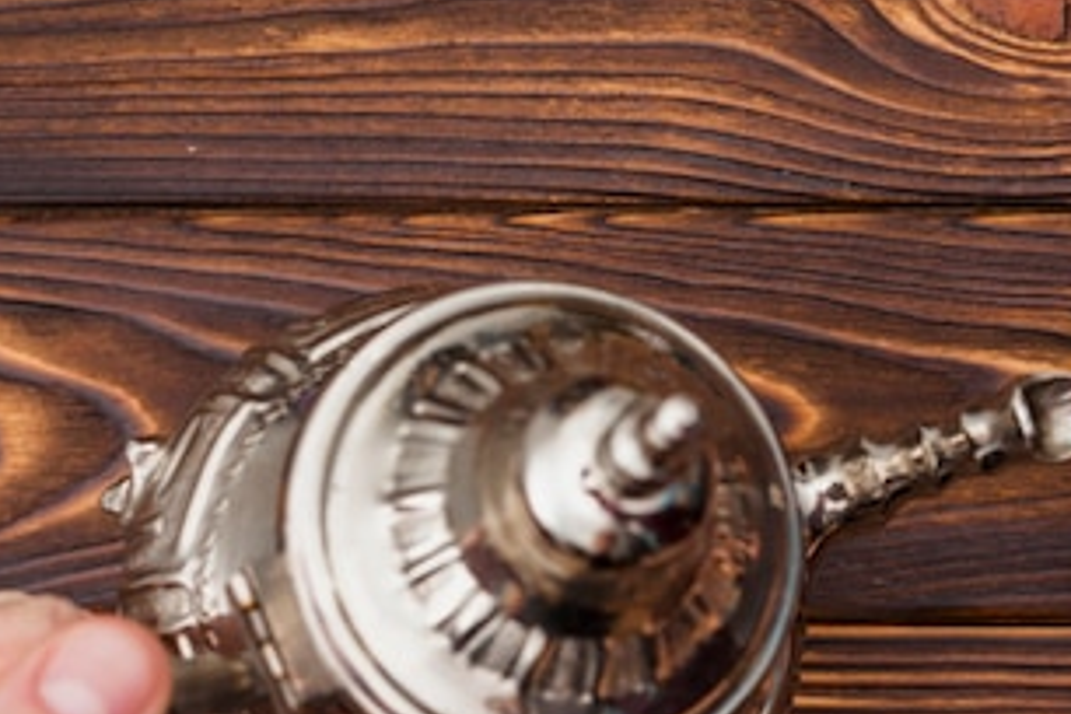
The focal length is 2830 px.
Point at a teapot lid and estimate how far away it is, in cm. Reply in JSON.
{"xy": [540, 537], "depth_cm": 45.9}
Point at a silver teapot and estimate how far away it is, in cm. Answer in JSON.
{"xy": [498, 607], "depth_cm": 46.8}
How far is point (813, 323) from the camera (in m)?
0.639
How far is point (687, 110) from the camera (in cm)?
64.1
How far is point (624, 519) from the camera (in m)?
0.453
